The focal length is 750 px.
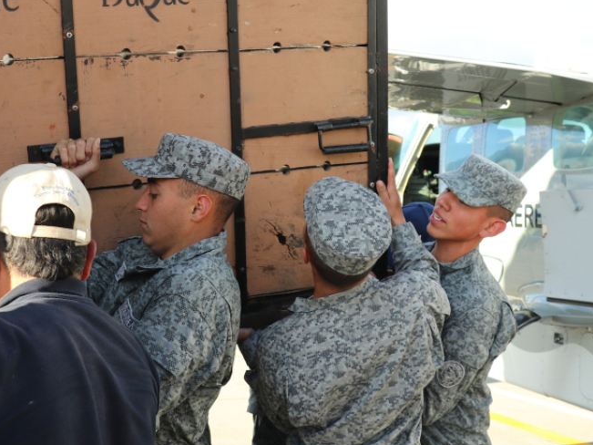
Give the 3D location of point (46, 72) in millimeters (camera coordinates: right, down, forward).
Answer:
(-736, -444, 2143)

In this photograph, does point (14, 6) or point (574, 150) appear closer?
point (14, 6)

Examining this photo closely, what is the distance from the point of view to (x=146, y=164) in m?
2.17

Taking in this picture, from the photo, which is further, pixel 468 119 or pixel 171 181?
pixel 468 119

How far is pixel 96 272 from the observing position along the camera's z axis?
2347mm

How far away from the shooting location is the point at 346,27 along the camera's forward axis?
2492 mm

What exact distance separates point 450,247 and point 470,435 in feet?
2.40

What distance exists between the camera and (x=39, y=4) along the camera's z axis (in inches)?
83.2

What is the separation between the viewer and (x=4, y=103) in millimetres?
2112

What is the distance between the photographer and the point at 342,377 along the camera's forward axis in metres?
2.29

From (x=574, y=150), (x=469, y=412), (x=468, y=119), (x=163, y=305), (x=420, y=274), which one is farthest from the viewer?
(x=468, y=119)

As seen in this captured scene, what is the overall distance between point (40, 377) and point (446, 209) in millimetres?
2107

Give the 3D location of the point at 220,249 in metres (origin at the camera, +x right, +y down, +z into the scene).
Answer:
(-0.23, 0.08, 2.30)

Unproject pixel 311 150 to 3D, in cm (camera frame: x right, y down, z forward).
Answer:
(5, -24, 254)

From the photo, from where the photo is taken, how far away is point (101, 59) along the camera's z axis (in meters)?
2.20

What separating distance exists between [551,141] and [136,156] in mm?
4743

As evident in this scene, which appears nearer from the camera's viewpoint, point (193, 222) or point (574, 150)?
point (193, 222)

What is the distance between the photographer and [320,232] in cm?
223

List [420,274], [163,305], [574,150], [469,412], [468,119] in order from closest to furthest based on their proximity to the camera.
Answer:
[163,305]
[420,274]
[469,412]
[574,150]
[468,119]

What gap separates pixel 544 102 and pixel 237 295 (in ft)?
15.7

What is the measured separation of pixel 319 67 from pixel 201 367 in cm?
105

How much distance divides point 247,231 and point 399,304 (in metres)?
0.55

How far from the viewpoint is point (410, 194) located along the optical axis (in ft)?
33.4
